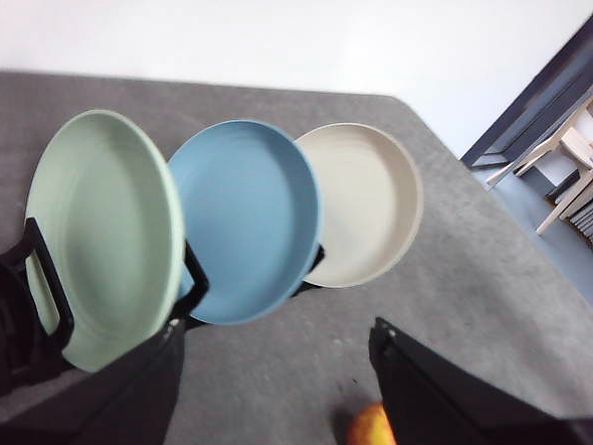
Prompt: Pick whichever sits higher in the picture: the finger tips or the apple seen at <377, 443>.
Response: the finger tips

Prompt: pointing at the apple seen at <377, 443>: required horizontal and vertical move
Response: 0.086 m right; 0.234 m down

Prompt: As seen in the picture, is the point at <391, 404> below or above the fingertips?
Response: below

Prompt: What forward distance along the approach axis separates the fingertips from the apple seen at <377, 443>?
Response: 0.200 m

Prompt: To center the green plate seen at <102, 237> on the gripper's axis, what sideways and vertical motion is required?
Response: 0.147 m left; 0.057 m down

